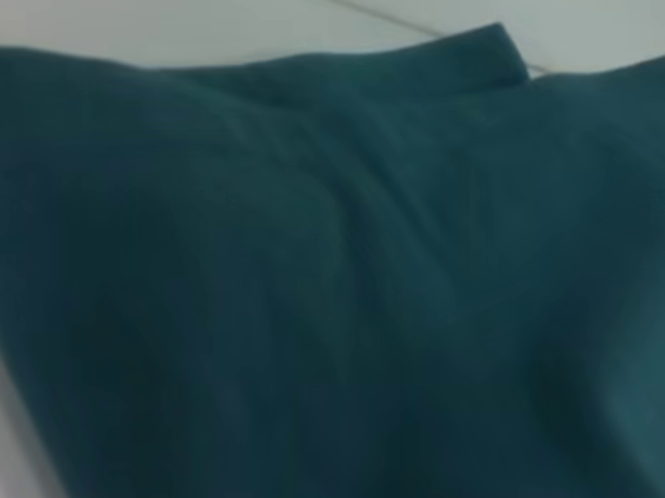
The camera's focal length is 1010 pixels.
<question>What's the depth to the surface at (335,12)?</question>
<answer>Roughly 33.7 cm.</answer>
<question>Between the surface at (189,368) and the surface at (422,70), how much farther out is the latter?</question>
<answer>Roughly 12.9 cm.</answer>
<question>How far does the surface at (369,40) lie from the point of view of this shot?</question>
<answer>Roughly 34.1 cm.</answer>
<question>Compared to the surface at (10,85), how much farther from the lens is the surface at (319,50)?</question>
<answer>Roughly 9.7 cm.</answer>
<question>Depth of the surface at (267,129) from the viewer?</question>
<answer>Roughly 26.8 cm.</answer>
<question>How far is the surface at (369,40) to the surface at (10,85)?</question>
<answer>Roughly 14.8 cm.</answer>
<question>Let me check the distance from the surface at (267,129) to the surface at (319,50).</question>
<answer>Roughly 6.2 cm.</answer>
